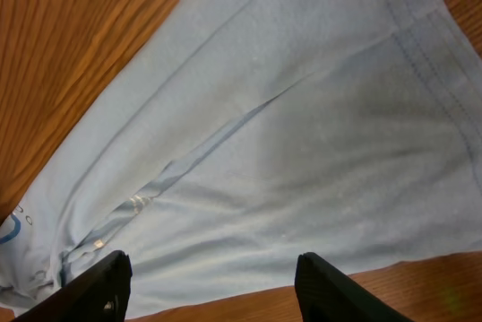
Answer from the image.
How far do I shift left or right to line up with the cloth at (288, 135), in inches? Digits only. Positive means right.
2
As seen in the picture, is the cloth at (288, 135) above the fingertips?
yes
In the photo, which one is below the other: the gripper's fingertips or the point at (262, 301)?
the point at (262, 301)
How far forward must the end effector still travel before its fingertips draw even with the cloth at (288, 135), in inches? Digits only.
4
